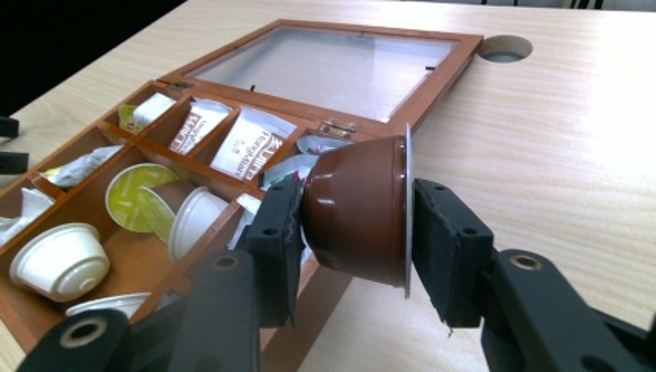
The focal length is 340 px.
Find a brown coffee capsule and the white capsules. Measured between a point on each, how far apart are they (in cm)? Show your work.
Brown coffee capsule: pixel (356, 211), depth: about 9.2 cm
White capsules: pixel (61, 258), depth: about 21.4 cm
Offset across the image: about 18.3 cm
Depth offset = 21.4 - 9.2 = 12.2 cm
Distance = sqrt(offset across the image^2 + depth offset^2) = sqrt(18.3^2 + 12.2^2) = 22.0 cm
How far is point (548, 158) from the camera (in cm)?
23.4
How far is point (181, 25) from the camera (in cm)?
54.3
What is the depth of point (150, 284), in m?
0.232
